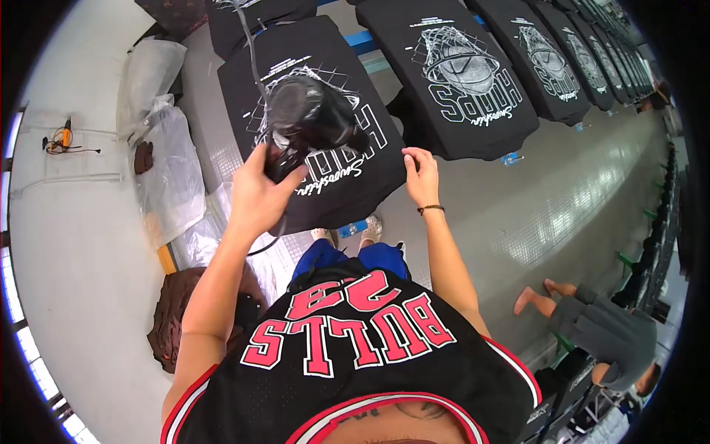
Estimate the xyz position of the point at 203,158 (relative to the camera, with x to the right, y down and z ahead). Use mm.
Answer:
(-1099, -486, 1420)

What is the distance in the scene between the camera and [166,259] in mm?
1294

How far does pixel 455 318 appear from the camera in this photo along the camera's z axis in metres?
0.275

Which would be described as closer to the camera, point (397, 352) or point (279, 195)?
point (397, 352)

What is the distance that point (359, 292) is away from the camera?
35.6 centimetres

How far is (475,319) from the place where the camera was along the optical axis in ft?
1.052

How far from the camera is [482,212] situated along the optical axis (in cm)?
138.8

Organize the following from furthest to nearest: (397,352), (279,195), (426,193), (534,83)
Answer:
(534,83) → (426,193) → (279,195) → (397,352)

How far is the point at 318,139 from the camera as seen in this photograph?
0.283m

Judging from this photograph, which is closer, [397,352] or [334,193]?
[397,352]

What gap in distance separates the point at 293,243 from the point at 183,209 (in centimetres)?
83.3

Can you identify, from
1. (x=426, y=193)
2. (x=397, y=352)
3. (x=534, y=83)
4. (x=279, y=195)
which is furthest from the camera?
(x=534, y=83)

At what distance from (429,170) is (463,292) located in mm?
248

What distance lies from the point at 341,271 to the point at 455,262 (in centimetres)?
27.6

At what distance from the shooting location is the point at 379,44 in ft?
1.797

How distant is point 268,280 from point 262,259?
0.476ft

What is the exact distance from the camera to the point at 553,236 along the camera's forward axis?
1318mm

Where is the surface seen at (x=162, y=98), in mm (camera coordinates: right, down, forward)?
(-1463, -977, 1125)

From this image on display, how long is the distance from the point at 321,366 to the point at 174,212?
5.386ft

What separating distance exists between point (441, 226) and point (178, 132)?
1.805 metres

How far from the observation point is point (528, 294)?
1198mm

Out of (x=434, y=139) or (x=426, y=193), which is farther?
(x=434, y=139)

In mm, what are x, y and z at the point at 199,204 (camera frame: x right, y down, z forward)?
(-986, -118, 1273)
